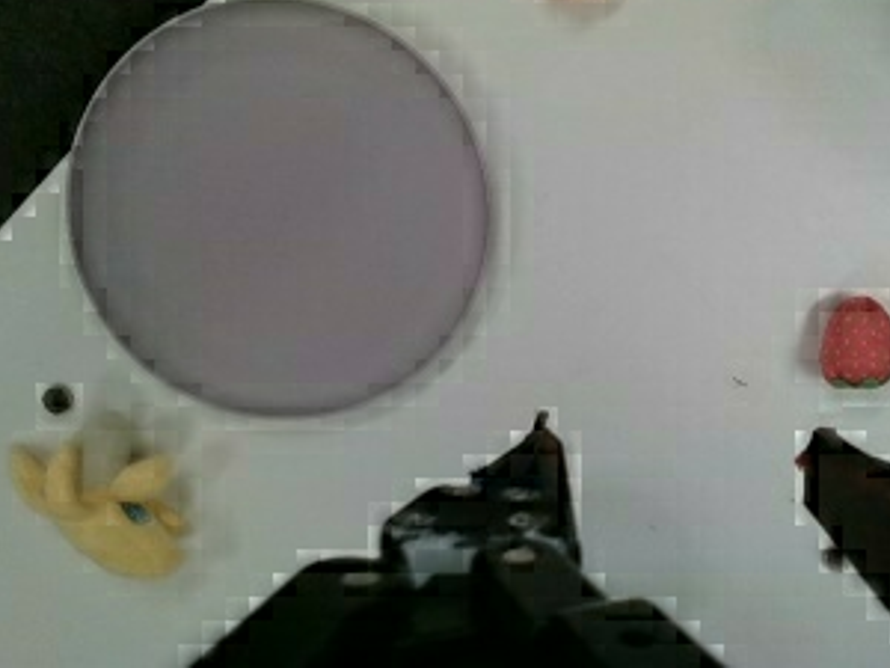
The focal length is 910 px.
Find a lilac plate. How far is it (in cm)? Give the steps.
Pixel: (277, 203)
Edges: (69, 206), (490, 206)
Apparent span = 490 − 69 = 421 px
Physical span ≈ 23.6 cm
Depth = focal length × physical span ÷ apparent span = 910 × 23.6 ÷ 421 = 51.0 cm
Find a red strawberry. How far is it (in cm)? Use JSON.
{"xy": [858, 342], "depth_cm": 53.9}
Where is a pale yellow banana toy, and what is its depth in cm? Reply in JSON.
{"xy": [108, 497], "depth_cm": 52.7}
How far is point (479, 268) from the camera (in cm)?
54.7
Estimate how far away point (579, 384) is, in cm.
55.0
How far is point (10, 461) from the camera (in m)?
0.537
